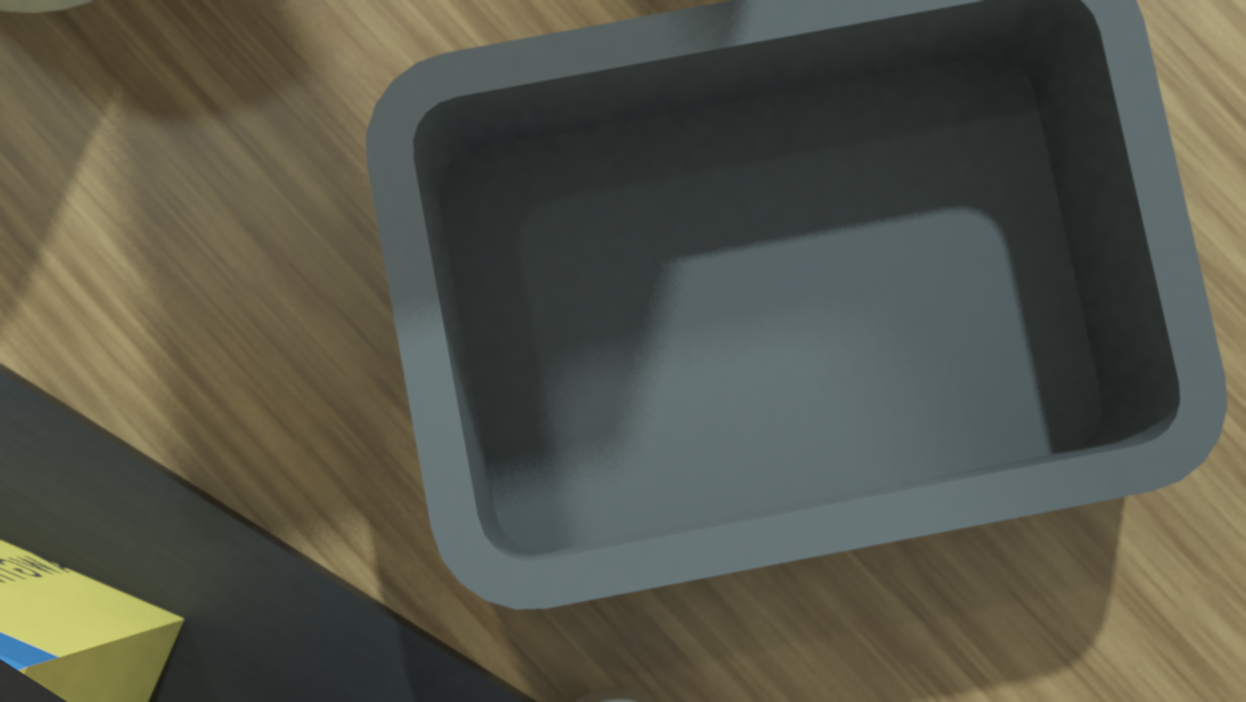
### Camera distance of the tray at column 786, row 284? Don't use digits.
Twenty-six centimetres.

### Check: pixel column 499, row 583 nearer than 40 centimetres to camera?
Yes.

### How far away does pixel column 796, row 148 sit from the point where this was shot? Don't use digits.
Twenty-six centimetres.

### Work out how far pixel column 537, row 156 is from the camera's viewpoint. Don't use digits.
Twenty-six centimetres.

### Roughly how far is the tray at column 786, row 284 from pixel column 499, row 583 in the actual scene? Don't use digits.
Eight centimetres.

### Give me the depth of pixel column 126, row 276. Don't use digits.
Twenty-six centimetres.

